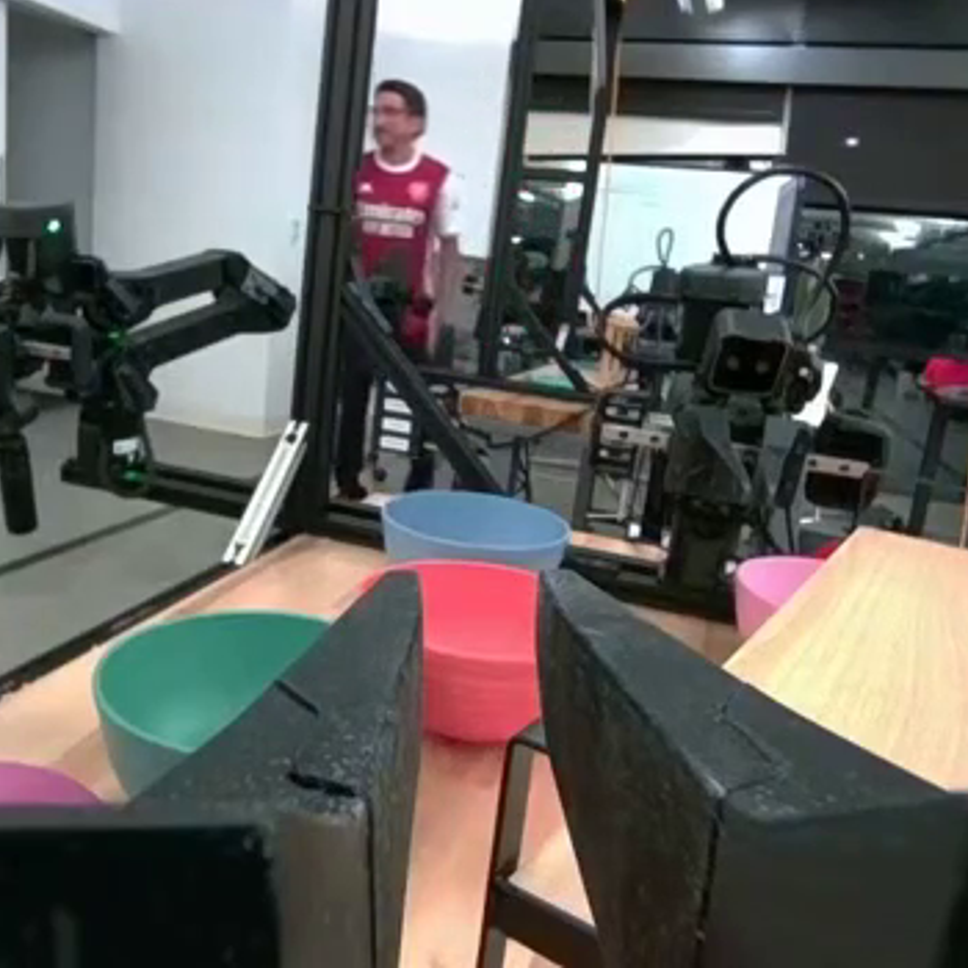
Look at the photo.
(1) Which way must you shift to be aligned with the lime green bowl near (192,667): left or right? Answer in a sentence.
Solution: Pretty sure it's left.
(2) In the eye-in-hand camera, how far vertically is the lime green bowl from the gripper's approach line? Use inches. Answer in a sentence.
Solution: It's 8.0 in down.
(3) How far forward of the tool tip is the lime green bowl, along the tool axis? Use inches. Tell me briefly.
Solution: About 12.0 in.
